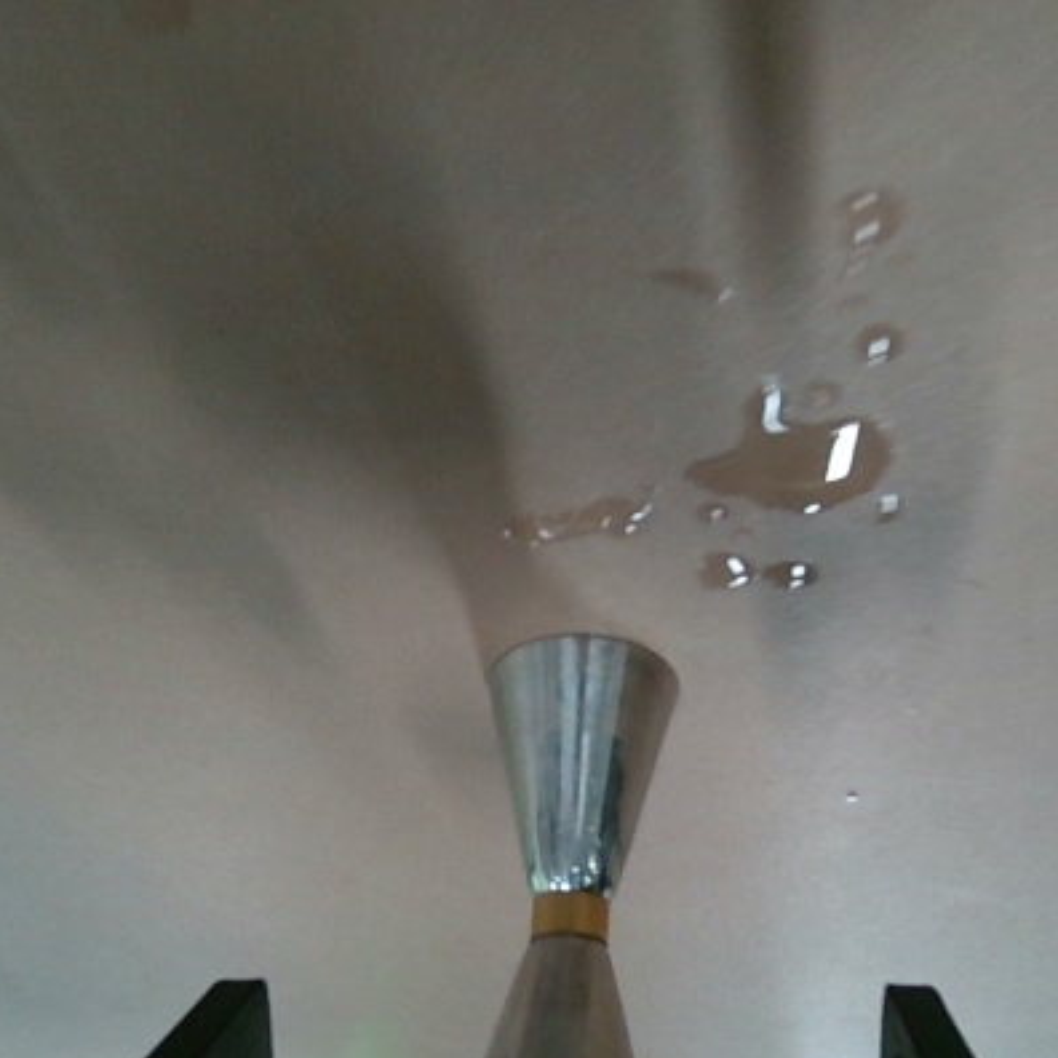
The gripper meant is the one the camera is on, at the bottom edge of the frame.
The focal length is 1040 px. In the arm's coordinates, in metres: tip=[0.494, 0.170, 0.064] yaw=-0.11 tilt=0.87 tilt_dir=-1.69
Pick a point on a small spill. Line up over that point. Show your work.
Small spill: at (794, 468)
Where the gripper would land: (576, 1044)
Gap right in the image ≈ 0.037 m
Gap up in the image ≈ 0.050 m
Image right, in the arm's axes = (cos(yaw), sin(yaw)) = (cos(-0.11), sin(-0.11)) = (0.994, -0.110)
Image up, in the arm's axes = (-sin(yaw), cos(yaw)) = (0.110, 0.994)
Move = gap right · image right + gap up · image up = 0.037 · (0.994, -0.110) + 0.050 · (0.110, 0.994) = (0.042, 0.046) m
New position = tip + move = (0.494, 0.170) + (0.042, 0.046) = (0.536, 0.216) m
Distance to move = √(0.042² + 0.046²) = 0.062 m
Lined up to begin with (within 0.02 m)? 0.062 ≥ 0.02, so no
